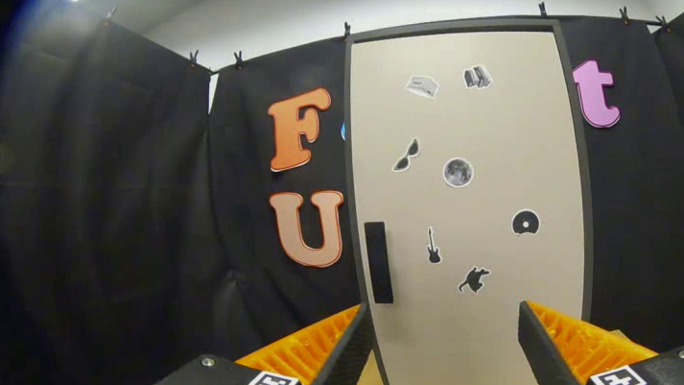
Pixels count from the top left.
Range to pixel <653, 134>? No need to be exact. 0.55 m
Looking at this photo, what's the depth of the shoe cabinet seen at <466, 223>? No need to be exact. 0.33 m
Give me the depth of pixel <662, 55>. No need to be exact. 0.50 m
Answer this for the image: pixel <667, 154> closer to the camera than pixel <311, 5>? yes
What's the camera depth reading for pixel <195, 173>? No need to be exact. 1.06 m
